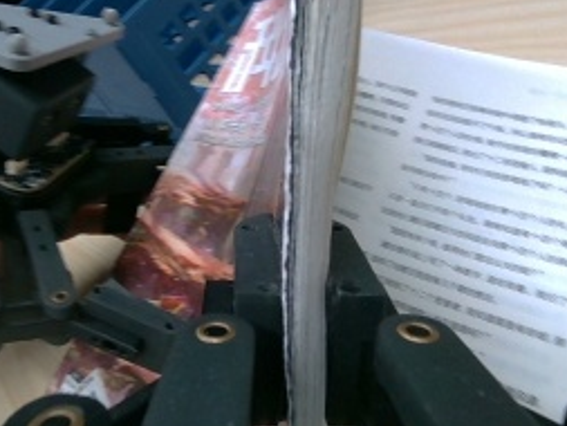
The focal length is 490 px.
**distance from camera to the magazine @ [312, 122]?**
The magazine @ [312, 122] sits about 0.071 metres away.

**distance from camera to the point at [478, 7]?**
The point at [478, 7] sits about 0.279 metres away.

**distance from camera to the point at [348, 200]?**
The point at [348, 200] sits about 0.229 metres away.

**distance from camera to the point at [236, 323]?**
The point at [236, 323] sits about 0.072 metres away.

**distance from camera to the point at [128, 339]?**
The point at [128, 339] sits about 0.160 metres away.

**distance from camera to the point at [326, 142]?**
The point at [326, 142] sits about 0.073 metres away.

